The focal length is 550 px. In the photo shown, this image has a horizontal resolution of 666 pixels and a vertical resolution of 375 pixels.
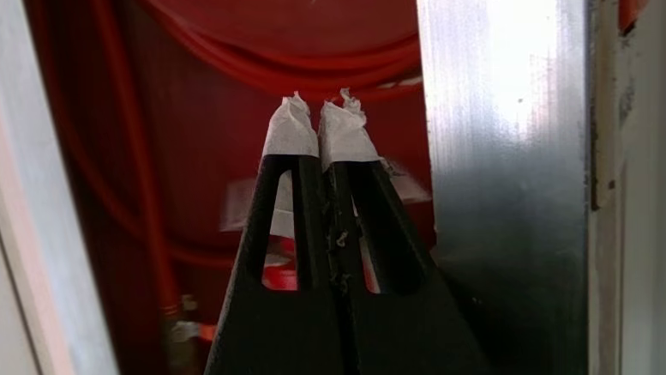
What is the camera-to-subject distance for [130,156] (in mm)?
572

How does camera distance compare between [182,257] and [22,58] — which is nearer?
[22,58]

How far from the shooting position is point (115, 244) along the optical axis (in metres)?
0.587

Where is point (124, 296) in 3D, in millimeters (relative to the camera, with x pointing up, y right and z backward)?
(-120, -229, -602)

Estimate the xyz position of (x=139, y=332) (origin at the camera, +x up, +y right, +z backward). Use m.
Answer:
(-0.159, -0.214, -0.608)

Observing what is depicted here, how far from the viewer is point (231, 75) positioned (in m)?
0.563

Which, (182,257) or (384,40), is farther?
(182,257)

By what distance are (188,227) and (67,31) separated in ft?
0.842

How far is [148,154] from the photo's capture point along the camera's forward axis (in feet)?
1.980

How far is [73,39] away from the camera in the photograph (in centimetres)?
51.5

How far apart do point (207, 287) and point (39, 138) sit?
0.943ft

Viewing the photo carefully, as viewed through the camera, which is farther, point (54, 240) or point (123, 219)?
point (123, 219)

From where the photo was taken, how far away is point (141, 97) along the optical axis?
0.589 meters

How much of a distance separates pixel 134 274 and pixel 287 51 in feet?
0.984

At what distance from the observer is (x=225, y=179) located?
639 millimetres

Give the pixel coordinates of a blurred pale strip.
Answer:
(240, 203)

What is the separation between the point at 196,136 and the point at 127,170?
8.6 centimetres

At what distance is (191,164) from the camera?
625 mm
